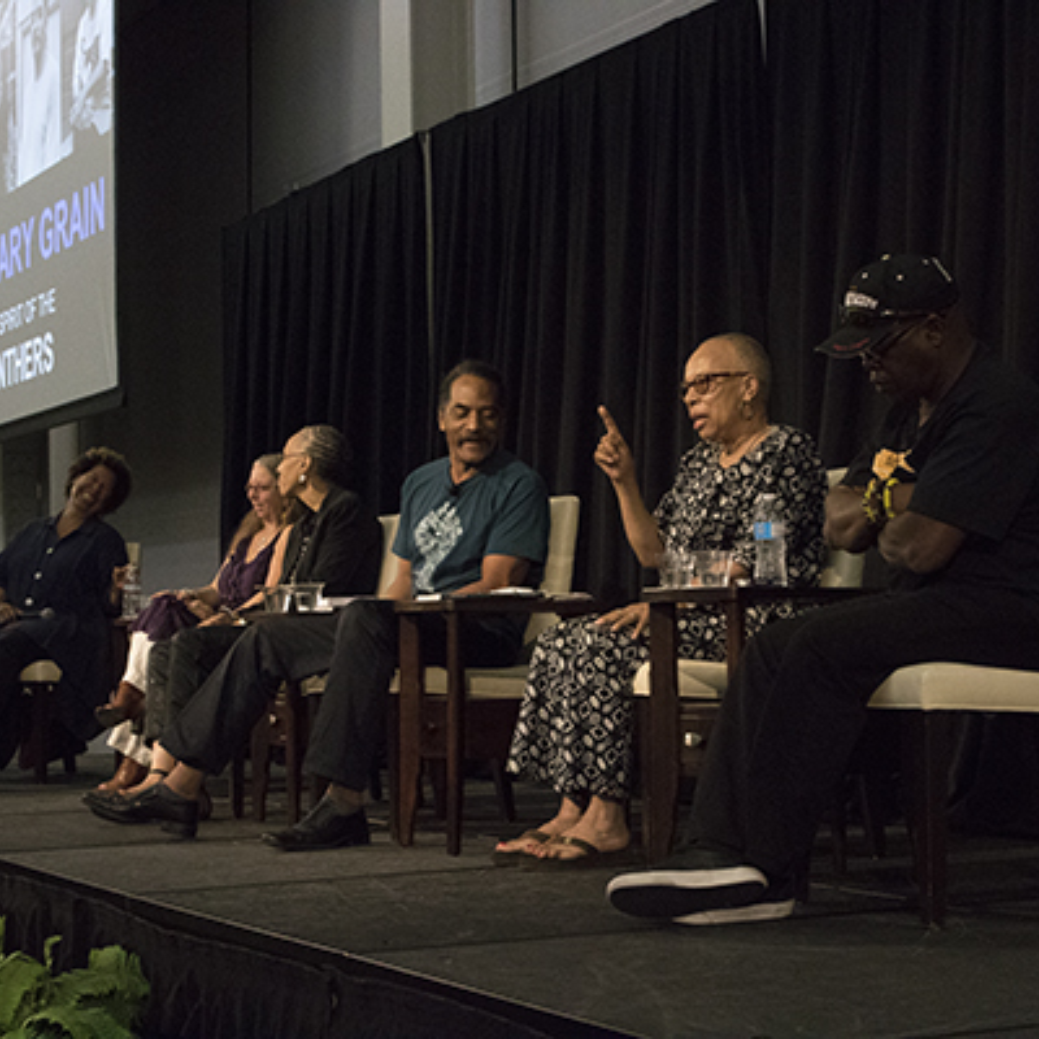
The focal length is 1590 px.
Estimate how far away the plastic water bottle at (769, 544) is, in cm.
272.7
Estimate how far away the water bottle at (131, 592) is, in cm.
458.6
